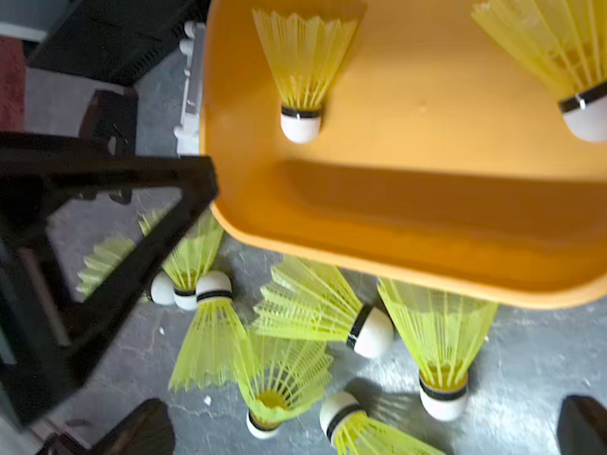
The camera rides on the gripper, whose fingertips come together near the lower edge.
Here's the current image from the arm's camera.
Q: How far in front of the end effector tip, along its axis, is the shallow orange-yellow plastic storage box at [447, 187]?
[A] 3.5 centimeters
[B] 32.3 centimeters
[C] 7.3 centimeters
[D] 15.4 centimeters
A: D
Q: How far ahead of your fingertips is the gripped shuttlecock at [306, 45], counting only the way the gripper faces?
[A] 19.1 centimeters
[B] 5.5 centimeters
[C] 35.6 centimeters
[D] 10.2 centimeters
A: A
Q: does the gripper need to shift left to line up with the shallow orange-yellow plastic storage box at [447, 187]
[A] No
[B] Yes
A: A
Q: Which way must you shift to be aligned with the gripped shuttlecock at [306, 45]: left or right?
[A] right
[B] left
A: B
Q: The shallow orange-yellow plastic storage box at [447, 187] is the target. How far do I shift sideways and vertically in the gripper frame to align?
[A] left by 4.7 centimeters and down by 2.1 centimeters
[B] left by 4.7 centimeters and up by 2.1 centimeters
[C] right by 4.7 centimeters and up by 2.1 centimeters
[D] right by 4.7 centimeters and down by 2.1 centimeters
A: D
